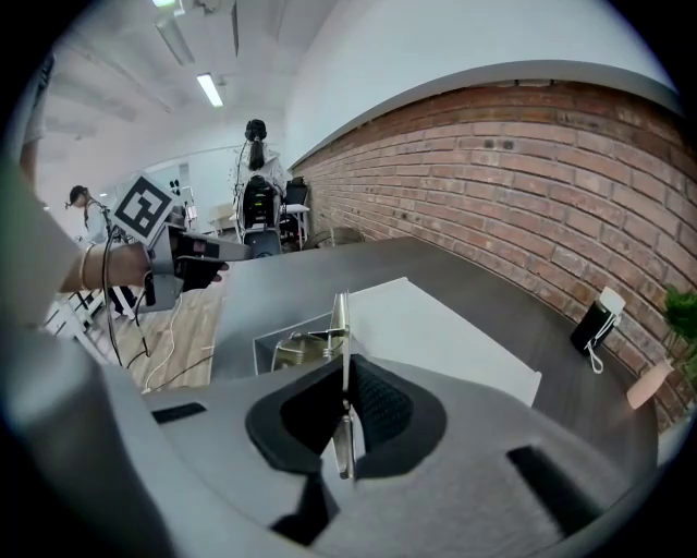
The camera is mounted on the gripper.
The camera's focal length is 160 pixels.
Prompt: The spot at column 451, row 142 — depth?
A. 49 centimetres B. 97 centimetres C. 375 centimetres D. 191 centimetres
Response: A

Prompt: If you measured straight from the spot at column 318, row 234 to the spot at column 323, row 262 with a ruler, what would you get?
A. 86 centimetres B. 43 centimetres C. 61 centimetres
Response: A

Prompt: How far away from the viewer does the spot at column 419, row 347 sit?
A. 25 centimetres B. 17 centimetres C. 11 centimetres D. 38 centimetres
Response: B

Prompt: What distance is the spot at column 318, row 234 from the camera at?
A. 131 centimetres B. 281 centimetres C. 61 centimetres
Response: A

Prompt: The spot at column 373, row 205 — depth?
A. 107 centimetres B. 62 centimetres
Response: A

Prompt: what is distance of the spot at column 323, row 262 to the camera
A. 90 centimetres B. 52 centimetres
Response: B

Prompt: What is the direct line distance between the spot at column 419, row 347 and the spot at column 431, row 216?
A. 7 centimetres B. 15 centimetres C. 69 centimetres D. 33 centimetres
Response: C

Prompt: Range to the spot at column 319, row 237?
A. 91 centimetres B. 130 centimetres C. 63 centimetres
Response: B

